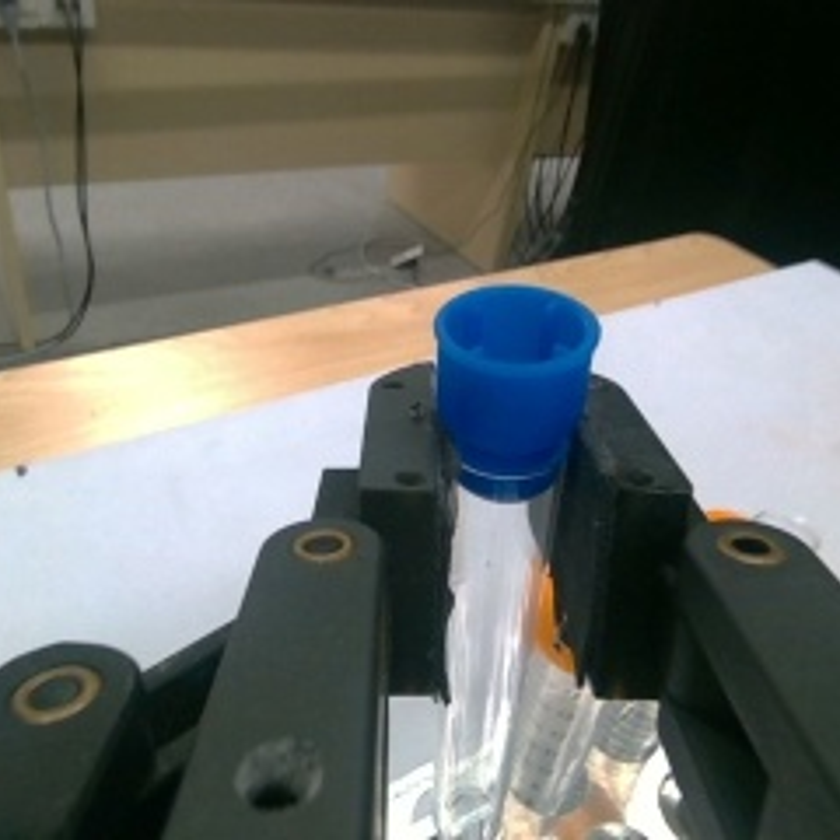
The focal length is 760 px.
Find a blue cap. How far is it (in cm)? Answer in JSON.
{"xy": [519, 334], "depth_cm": 9.7}
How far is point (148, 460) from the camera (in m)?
0.325
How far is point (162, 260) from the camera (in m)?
1.822
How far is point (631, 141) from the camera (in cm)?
139.0
